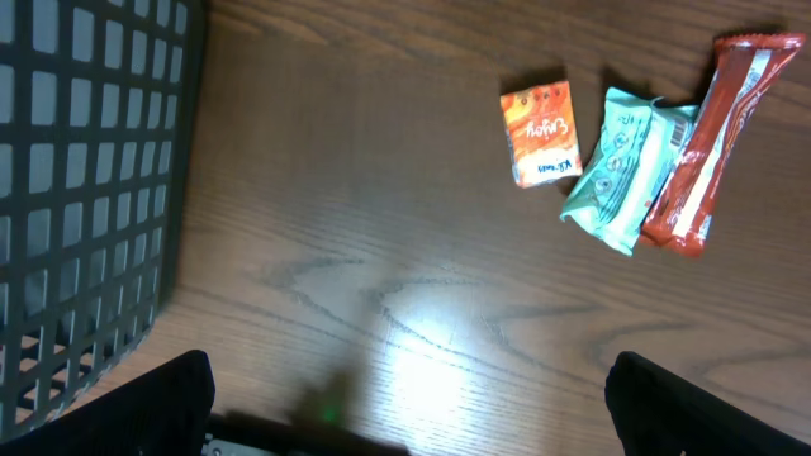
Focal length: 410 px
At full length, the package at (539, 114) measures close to 7 centimetres.
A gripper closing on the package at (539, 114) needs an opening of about 5 centimetres.
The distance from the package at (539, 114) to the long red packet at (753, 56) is 16 centimetres.
